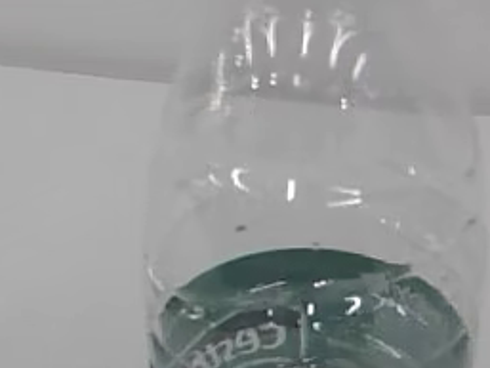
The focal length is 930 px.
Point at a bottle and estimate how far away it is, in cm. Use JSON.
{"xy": [315, 258], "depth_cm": 15.9}
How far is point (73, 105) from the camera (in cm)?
44.7
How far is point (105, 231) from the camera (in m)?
0.355
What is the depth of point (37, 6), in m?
0.489
